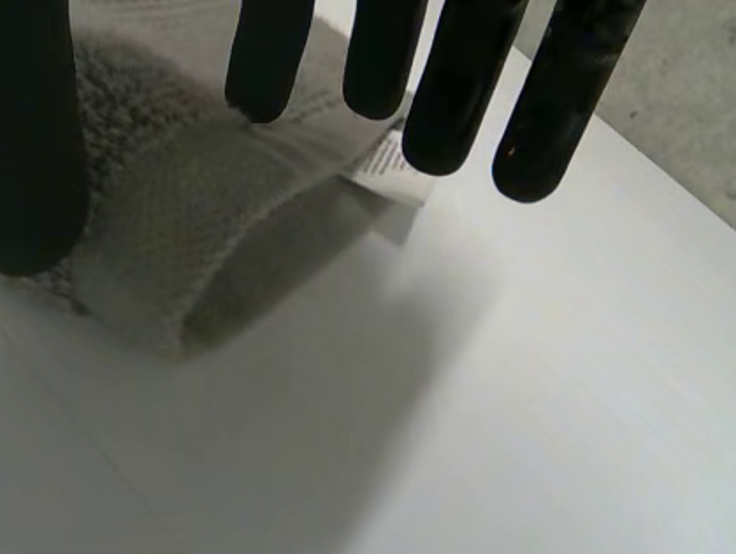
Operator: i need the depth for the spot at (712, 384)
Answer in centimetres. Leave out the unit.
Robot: 40.4
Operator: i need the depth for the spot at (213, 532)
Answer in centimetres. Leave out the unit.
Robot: 20.5
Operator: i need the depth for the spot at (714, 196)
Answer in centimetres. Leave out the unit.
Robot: 56.4
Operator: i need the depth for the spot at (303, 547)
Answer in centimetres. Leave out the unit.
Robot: 21.8
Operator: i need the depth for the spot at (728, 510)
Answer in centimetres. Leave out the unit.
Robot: 34.6
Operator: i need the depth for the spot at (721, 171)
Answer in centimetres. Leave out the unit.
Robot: 55.6
